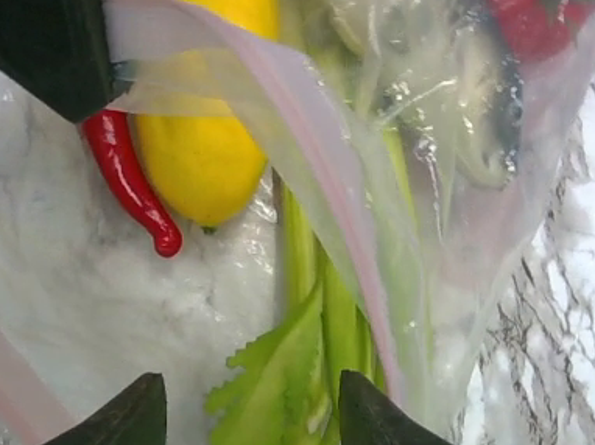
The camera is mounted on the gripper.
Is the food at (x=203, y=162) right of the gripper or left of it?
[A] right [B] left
[B] left
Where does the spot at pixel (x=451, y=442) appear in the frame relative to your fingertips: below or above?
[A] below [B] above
[A] below
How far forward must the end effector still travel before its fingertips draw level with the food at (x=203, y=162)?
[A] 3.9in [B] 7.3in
[A] 3.9in
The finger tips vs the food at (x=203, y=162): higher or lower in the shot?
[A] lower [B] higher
[A] lower
